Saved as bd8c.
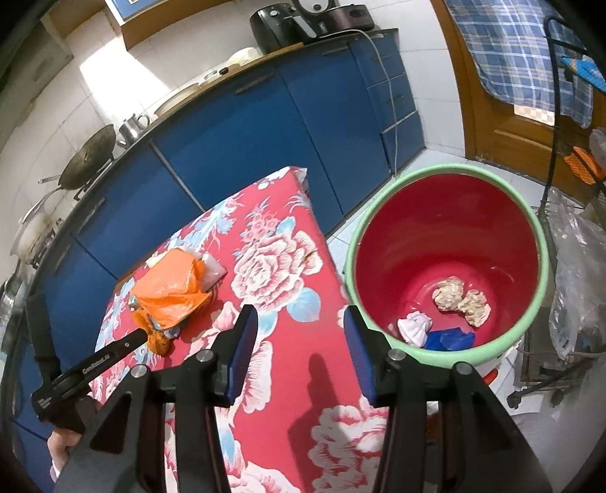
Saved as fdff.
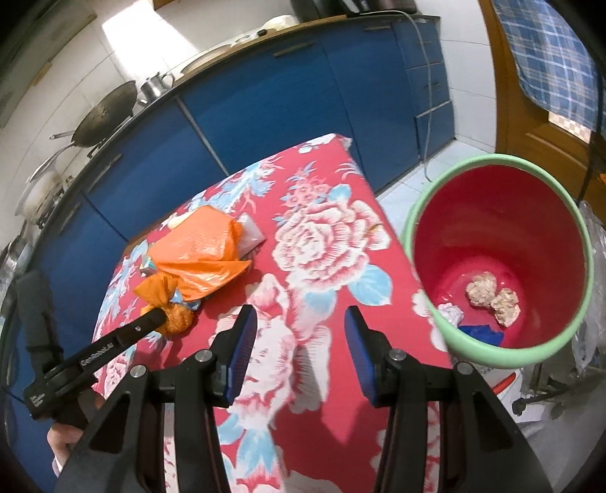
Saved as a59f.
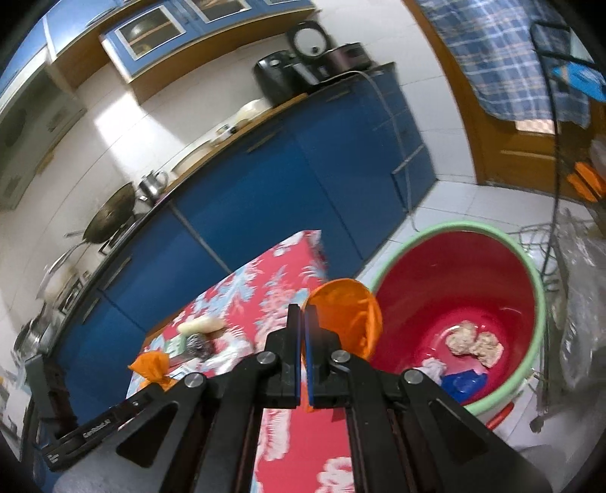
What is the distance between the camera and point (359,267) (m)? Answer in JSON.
{"estimate_m": 1.071}
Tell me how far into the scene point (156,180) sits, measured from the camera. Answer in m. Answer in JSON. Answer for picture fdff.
{"estimate_m": 0.546}
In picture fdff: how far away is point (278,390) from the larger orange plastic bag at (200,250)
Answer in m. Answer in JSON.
{"estimate_m": 0.142}
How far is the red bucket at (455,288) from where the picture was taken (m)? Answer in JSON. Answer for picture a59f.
{"estimate_m": 0.346}
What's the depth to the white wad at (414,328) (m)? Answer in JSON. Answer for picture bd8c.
{"estimate_m": 0.360}
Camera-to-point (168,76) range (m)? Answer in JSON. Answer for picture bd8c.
{"estimate_m": 0.751}
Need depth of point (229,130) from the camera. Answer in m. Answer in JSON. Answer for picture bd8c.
{"estimate_m": 0.629}
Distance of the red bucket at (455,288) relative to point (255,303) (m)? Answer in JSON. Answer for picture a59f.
{"estimate_m": 0.355}
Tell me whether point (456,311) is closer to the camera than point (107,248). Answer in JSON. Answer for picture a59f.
{"estimate": true}
